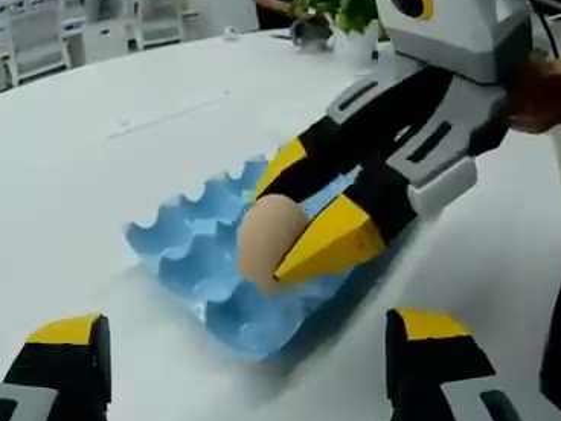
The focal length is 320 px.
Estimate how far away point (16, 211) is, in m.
0.297
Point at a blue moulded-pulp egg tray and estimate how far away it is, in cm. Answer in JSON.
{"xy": [186, 247], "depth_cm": 22.0}
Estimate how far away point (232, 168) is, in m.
0.365
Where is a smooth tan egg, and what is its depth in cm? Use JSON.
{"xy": [273, 221], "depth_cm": 15.5}
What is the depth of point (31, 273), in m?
0.223
